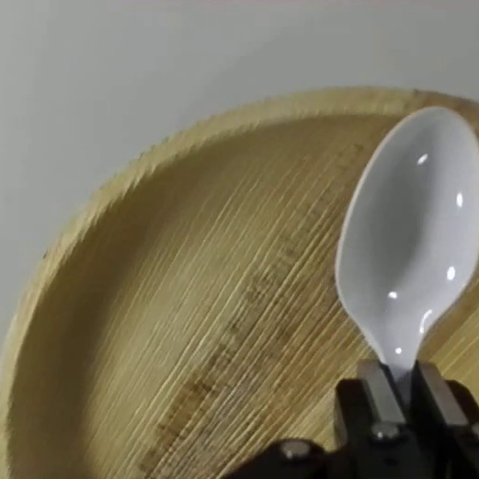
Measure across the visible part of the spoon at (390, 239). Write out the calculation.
Actual size ≈ 3.6 cm
Opposite edges: (345, 218), (470, 276)
Apparent size = √((470 − 345)² + (276 − 218)²) = 138 px
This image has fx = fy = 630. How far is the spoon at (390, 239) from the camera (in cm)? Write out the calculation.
Depth = focal length × actual size ÷ apparent size = 630 × 3.6 ÷ 138 = 16.4 cm
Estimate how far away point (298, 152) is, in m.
0.208
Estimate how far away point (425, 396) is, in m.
0.144
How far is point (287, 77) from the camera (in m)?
0.214
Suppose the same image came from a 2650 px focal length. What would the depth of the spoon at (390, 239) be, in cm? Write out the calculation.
Depth = focal length × actual size ÷ apparent size = 2650 × 3.6 ÷ 138 = 69.1 cm
